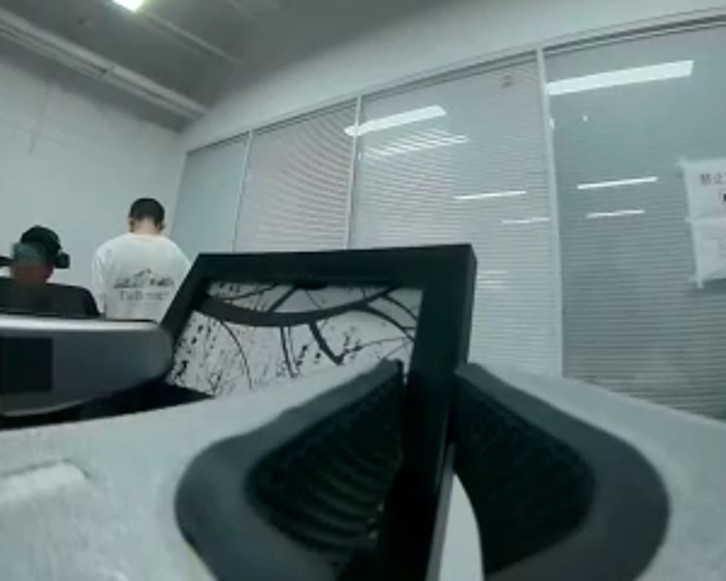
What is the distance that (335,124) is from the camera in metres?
2.297

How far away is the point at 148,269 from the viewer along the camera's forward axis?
1504 millimetres

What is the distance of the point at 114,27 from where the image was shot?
9.556 feet

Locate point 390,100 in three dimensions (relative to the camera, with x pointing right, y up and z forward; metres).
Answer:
(0.150, 1.141, 2.018)

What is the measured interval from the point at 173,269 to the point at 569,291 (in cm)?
169.9

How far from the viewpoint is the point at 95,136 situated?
3.049 meters

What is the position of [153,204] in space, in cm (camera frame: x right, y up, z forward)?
(-104.1, 37.0, 169.7)

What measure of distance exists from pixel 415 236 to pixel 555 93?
101.6 centimetres

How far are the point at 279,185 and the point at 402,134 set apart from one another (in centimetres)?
106.0

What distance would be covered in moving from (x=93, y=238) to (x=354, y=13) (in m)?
3.081

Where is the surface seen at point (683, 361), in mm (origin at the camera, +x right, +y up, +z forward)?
(1196, -357, 1146)

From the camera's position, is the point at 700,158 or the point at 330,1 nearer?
the point at 700,158

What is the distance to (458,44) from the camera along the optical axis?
1757mm

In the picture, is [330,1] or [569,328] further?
[330,1]

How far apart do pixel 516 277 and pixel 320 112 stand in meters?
1.770

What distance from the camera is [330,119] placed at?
2.326 meters

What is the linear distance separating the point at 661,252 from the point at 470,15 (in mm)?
1707

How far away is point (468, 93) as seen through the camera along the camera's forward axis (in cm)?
169.9

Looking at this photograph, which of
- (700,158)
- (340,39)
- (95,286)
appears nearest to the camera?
(700,158)

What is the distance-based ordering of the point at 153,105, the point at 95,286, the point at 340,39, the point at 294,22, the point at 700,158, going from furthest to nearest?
the point at 153,105 > the point at 294,22 > the point at 340,39 > the point at 95,286 > the point at 700,158

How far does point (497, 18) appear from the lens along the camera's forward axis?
160.5cm

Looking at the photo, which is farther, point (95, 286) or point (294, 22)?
point (294, 22)

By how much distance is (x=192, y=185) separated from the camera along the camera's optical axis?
3.407 meters
